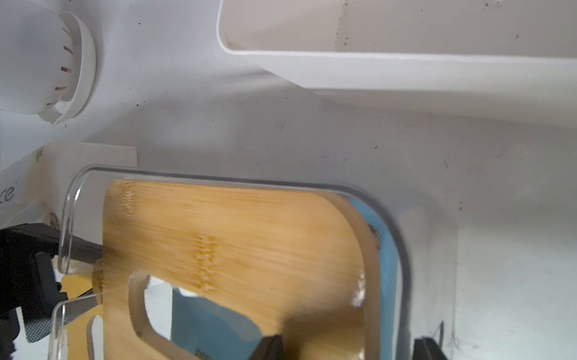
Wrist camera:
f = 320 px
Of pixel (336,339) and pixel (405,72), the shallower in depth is pixel (336,339).
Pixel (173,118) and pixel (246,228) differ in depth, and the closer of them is pixel (246,228).
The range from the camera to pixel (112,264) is 18.6 centimetres.
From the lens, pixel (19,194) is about 30.9 centimetres away.
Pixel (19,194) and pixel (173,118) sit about 13.0 centimetres from each other.
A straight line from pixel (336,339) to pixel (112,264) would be 14.0 centimetres long.
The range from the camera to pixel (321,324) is 9.4 centimetres.
